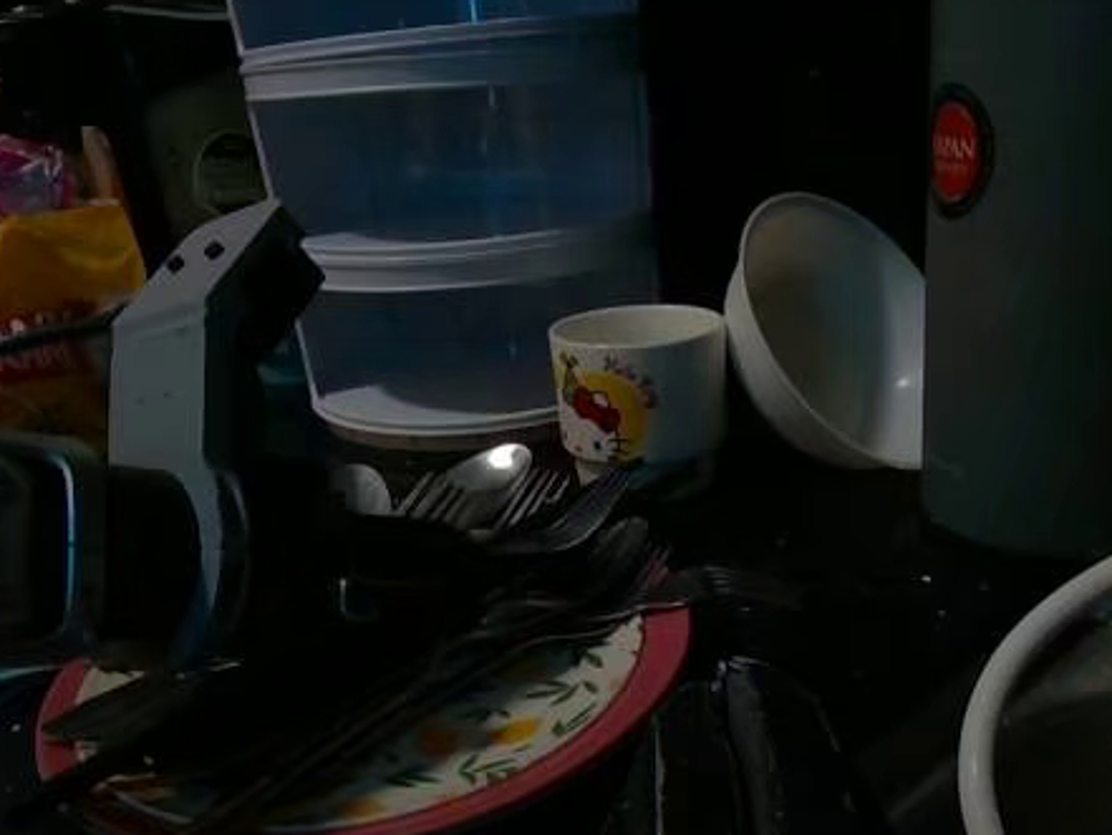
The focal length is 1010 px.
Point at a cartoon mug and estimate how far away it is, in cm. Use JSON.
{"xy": [639, 369], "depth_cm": 44.5}
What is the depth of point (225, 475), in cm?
26.1
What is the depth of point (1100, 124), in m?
0.330
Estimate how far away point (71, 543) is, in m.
0.230
